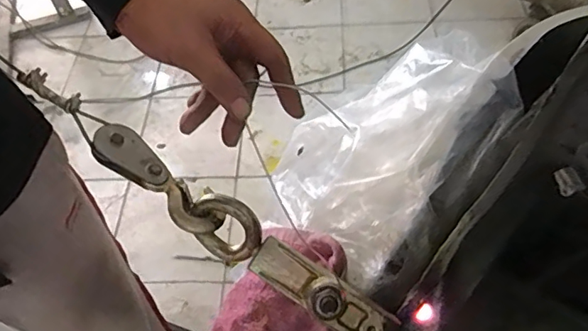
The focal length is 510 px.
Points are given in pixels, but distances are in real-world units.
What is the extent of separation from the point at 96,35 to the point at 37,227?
1500 mm

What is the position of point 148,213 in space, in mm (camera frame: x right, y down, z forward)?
(-411, 136, 1444)

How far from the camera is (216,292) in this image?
1.26 meters

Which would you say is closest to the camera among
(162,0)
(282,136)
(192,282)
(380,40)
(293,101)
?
(162,0)

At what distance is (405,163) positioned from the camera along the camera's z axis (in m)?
0.50

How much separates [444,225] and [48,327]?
494 millimetres

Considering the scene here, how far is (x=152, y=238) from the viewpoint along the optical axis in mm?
1405

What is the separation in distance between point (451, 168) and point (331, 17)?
1.58 meters

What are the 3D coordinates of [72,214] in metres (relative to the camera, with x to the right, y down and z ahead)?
(-0.242, 0.053, 0.558)

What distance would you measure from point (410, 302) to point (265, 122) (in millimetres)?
1125

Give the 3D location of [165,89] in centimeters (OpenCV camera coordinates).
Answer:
(-41.8, -24.9, 166.7)

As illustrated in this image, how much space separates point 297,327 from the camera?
1.638 feet

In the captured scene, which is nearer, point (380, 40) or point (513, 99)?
point (513, 99)

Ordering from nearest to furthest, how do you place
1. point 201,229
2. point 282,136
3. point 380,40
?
point 201,229 → point 282,136 → point 380,40

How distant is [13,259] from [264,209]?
38.77 inches

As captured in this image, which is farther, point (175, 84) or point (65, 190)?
point (175, 84)

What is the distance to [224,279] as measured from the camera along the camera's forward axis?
127.0 cm

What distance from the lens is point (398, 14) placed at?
1886 mm

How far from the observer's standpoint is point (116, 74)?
1747mm

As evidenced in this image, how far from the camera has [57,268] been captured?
55.0cm

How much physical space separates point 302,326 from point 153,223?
3.329 feet

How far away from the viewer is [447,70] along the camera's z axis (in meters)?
0.56
